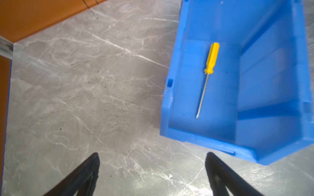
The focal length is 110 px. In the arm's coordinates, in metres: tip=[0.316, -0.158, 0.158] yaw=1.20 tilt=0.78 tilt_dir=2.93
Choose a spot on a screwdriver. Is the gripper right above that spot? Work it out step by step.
Screwdriver: at (208, 71)
Spot straight below the gripper: (163, 144)
Error right in the picture ≈ 0.105 m
Error up in the picture ≈ 0.141 m
Picture right, in the arm's axes = (cos(yaw), sin(yaw)) = (cos(1.20), sin(1.20)) = (0.362, 0.932)
Picture up, in the arm's axes = (-sin(yaw), cos(yaw)) = (-0.932, 0.362)
Move = error right * picture right + error up * picture up = 0.105 * (0.362, 0.932) + 0.141 * (-0.932, 0.362) = (-0.093, 0.149) m
New position = tip + move = (0.316, -0.158) + (-0.093, 0.149) = (0.223, -0.009) m
Distance to move = sqrt((-0.093)^2 + 0.149^2) = 0.176 m
Lined up (within 0.02 m)? 0.176 >= 0.02, so no
